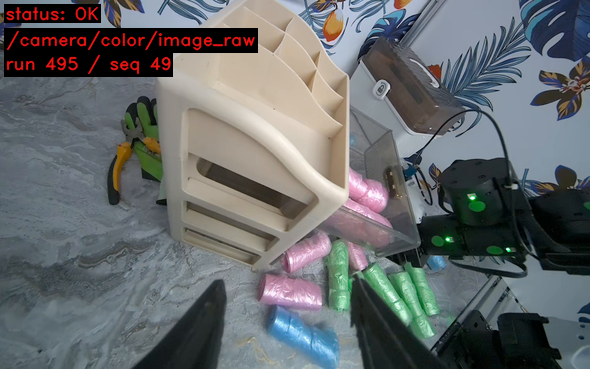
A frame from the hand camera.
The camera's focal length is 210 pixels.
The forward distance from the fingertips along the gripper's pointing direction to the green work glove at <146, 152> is 28 cm.
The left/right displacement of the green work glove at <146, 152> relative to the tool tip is 26 cm left.
